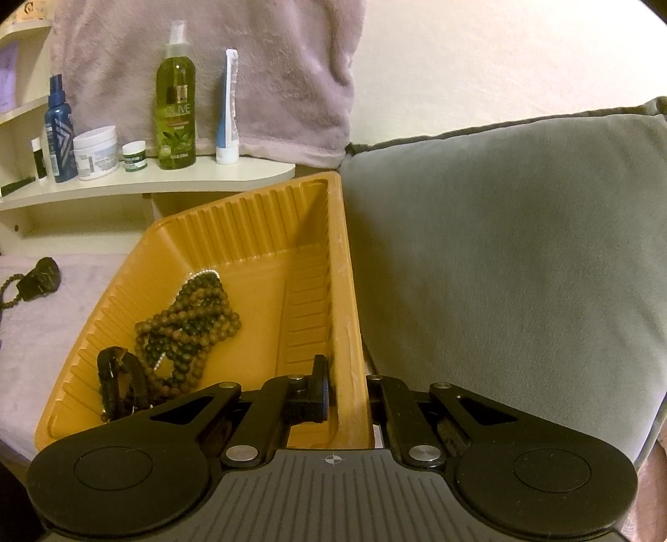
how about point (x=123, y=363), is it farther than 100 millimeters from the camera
Yes
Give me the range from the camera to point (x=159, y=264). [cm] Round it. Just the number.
28
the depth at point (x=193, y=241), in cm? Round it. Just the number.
30
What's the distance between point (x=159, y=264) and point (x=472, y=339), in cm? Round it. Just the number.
28
